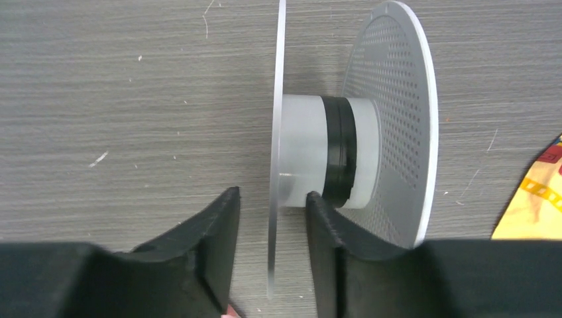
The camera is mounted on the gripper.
Operator: how far ahead of the gripper tips is the yellow printed cloth near 531,218 along its axis
In cm, please. Roughly is fine.
Robot: 6
Operator: Give me the depth of the pale grey two-disc spool near 389,74. In cm, please. Roughly is fine.
Robot: 17
Operator: Sideways move to line up with the pale grey two-disc spool near 389,74, please. In cm, please. Roughly is fine. Use signs: + is right.
Robot: 7
Operator: Relative to my fingertips, how far to the side is the yellow printed cloth near 531,218? In cm, please. Roughly is fine. Count right as positive.
Robot: 26
